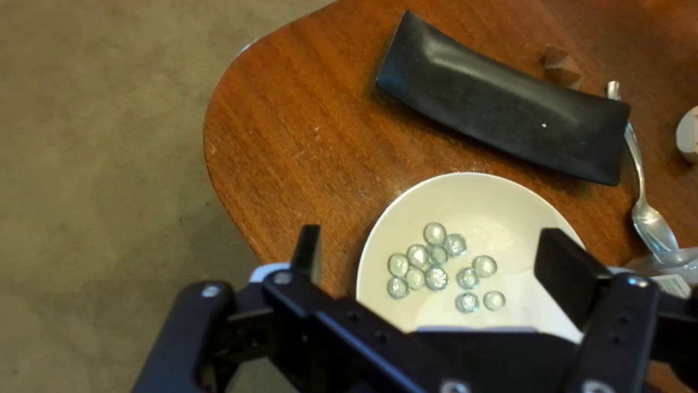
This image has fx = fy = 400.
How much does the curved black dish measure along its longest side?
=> 0.26 meters
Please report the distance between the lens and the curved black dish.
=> 0.41 meters
